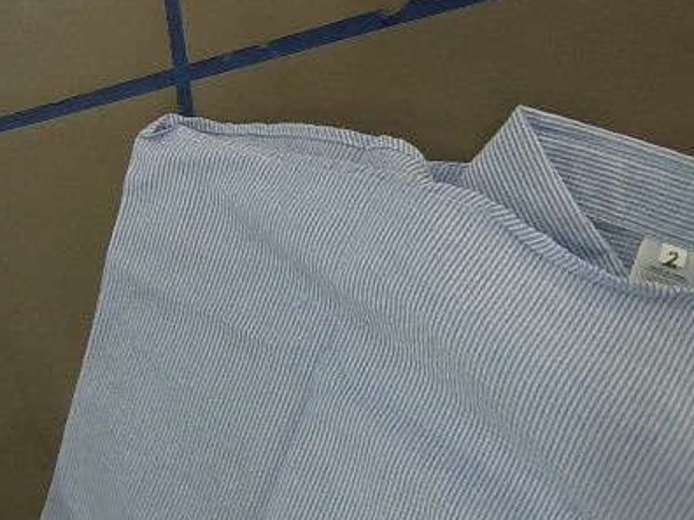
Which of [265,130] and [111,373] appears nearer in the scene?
[265,130]

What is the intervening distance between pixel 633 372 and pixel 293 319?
0.163 meters

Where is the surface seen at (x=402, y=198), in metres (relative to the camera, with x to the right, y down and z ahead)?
(0.025, -0.027, 0.362)

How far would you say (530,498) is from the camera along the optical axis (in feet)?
1.169

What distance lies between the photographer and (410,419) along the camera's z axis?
0.385m

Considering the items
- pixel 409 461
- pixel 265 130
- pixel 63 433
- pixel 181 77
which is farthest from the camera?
pixel 63 433

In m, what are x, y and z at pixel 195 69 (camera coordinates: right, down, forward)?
(-0.084, -0.106, 0.440)

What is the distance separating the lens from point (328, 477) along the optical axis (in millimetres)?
403

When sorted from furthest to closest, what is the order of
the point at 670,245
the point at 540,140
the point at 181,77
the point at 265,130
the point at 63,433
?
the point at 63,433, the point at 181,77, the point at 265,130, the point at 540,140, the point at 670,245

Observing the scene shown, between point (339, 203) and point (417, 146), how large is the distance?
0.157 ft

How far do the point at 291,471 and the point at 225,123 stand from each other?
184mm

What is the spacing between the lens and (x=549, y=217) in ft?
1.157

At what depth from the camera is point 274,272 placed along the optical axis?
416 mm

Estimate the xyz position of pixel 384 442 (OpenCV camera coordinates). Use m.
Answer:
(0.018, 0.085, 0.390)

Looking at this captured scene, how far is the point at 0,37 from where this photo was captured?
1.654ft

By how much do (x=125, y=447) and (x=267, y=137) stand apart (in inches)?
7.42

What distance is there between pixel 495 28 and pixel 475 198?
83 mm

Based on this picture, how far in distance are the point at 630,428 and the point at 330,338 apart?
0.143m

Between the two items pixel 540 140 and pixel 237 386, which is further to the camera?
pixel 237 386

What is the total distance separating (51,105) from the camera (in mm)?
488

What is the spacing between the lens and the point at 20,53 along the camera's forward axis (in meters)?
0.498

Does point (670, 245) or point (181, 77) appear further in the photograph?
point (181, 77)

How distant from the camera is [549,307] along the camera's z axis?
0.342 m
